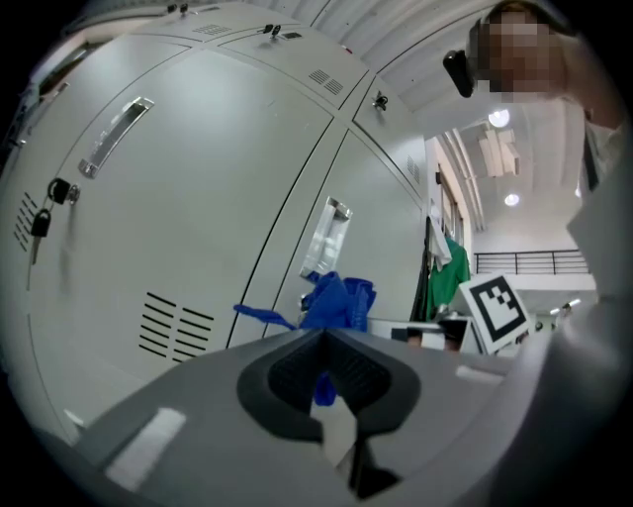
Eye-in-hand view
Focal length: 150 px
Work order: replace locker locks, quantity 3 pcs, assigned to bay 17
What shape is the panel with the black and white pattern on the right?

Square, tilted to one side

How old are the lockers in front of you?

Can't tell from a photo

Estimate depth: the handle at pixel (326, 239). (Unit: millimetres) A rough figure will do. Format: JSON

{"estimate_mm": 177}

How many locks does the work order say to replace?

3 pcs

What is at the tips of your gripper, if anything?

A crumpled blue item, which looks like cloth, is at the tips of the gripper.

